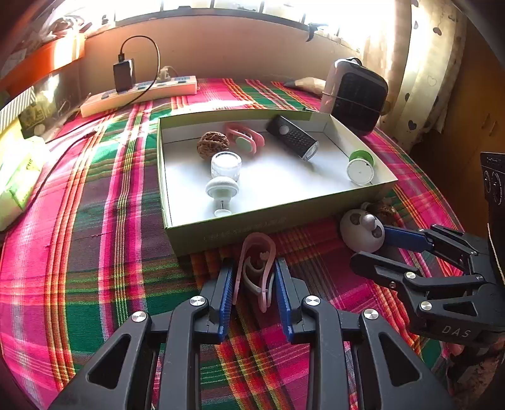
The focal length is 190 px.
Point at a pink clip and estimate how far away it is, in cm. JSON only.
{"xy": [257, 249], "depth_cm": 12.9}
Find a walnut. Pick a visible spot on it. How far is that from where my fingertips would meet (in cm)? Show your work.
Where the fingertips would meet: pixel (252, 264), depth ≈ 13.1 cm
Walnut: pixel (213, 143), depth ≈ 17.0 cm
Forward = object depth - fingertip depth = 17.0 - 13.1 = 3.9 cm
Right of the fingertips ≈ -3.6 cm
Down from the fingertips ≈ -10.0 cm
Straight-line distance = √(forward² + right² + down²) = √(3.9² + (-3.6)² + (-10.0)²) = 11.3 cm
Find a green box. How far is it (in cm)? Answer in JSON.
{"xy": [240, 230], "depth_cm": 12.5}
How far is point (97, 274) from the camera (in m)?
0.104
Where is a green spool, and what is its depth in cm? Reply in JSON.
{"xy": [361, 165], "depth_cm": 19.0}
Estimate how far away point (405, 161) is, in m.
0.310
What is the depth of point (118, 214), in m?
0.138
